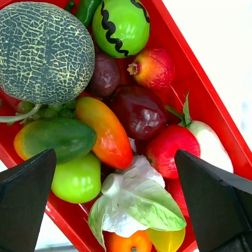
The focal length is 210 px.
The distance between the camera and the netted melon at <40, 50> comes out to 19 cm.
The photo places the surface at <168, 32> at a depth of 29 cm.
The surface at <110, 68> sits 29 cm from the camera.
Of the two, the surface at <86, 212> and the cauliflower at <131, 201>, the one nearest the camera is the cauliflower at <131, 201>.
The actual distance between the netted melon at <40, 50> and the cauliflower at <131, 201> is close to 20 cm.
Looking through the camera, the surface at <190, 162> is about 12 cm away.
